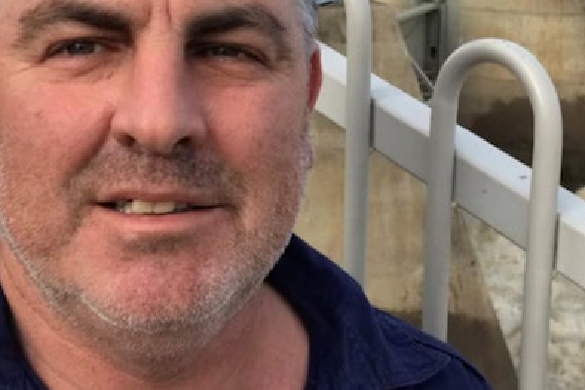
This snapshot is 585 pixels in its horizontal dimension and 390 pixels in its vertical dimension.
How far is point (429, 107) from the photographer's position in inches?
70.2

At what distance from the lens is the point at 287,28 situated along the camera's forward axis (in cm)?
135

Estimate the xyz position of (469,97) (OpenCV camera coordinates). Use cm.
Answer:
(274, -151, 1595)

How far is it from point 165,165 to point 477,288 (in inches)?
228

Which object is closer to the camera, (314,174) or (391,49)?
(314,174)

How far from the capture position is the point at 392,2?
17.3 meters

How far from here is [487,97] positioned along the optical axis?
52.1ft

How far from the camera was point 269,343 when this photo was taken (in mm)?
1517

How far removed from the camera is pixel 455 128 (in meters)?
1.69

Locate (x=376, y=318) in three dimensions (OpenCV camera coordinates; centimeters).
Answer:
(13, 18, 157)

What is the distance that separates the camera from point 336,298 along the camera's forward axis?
1552mm

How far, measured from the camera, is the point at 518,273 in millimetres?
11482

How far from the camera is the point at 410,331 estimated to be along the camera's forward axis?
1560mm

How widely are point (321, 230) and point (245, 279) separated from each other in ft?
14.4

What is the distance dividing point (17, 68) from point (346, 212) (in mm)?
773

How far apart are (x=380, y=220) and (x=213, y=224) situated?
475cm

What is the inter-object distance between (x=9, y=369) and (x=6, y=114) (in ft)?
1.01

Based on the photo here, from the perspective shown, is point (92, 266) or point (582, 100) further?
point (582, 100)

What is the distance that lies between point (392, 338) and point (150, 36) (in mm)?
580

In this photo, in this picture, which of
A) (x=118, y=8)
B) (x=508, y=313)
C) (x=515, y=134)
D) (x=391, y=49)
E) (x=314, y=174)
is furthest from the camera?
(x=515, y=134)

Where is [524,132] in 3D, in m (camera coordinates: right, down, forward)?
(3.59, -0.95, 15.86)

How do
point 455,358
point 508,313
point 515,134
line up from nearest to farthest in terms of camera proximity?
1. point 455,358
2. point 508,313
3. point 515,134

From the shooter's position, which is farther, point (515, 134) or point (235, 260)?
point (515, 134)
